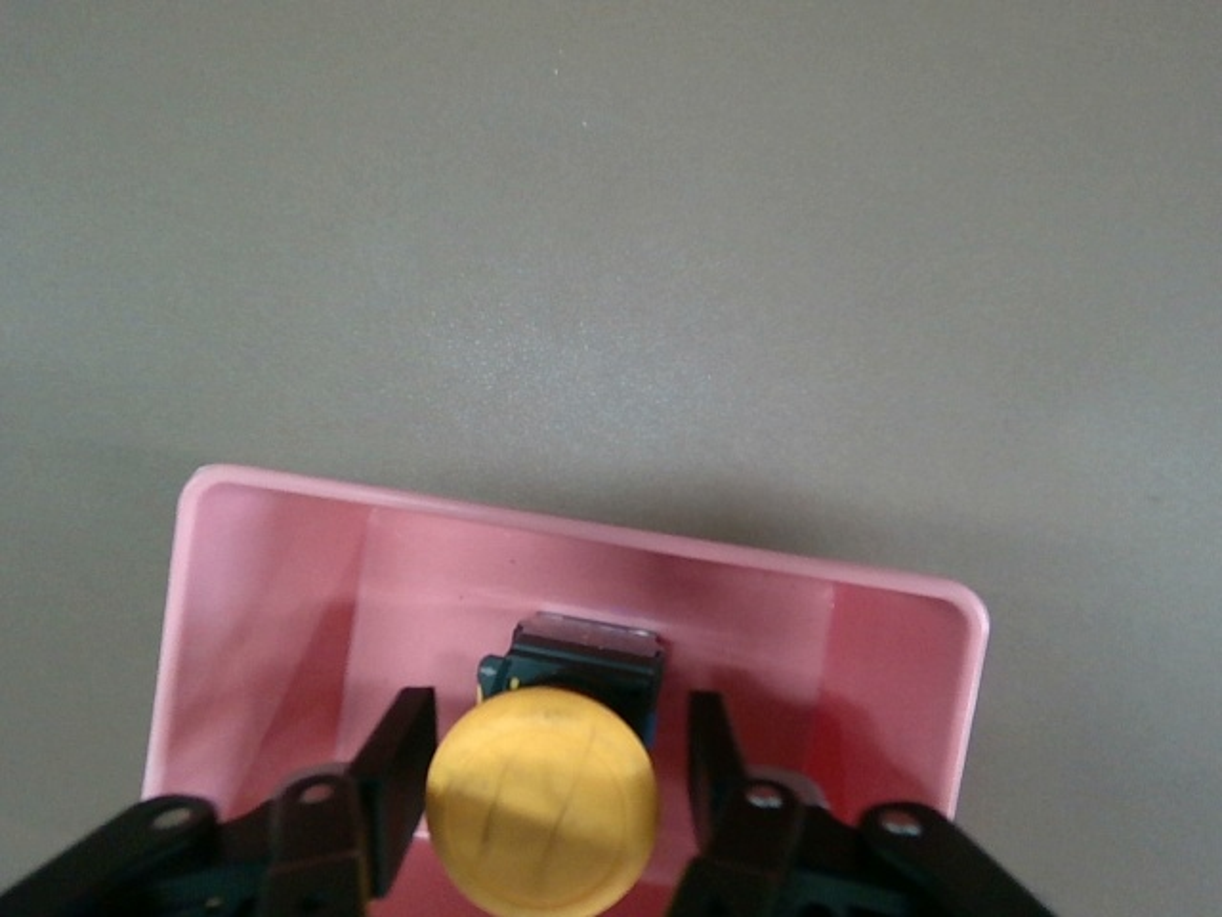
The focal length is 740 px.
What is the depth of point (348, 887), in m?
0.089
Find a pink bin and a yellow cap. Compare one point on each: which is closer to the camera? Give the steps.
Pink bin: pixel (325, 597), depth: about 18.1 cm
Yellow cap: pixel (541, 803), depth: about 11.7 cm
Compare the depths: 11.7 < 18.1
Closer to the camera: yellow cap
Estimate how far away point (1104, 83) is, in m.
0.188
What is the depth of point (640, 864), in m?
0.118
